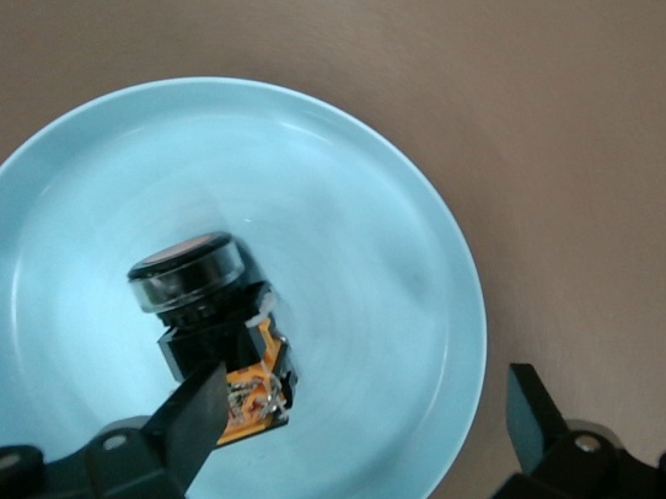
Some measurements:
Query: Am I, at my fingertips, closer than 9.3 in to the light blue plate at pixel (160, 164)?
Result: Yep
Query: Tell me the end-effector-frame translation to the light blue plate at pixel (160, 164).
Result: 3.0 in left, 3.1 in up, 0.6 in forward
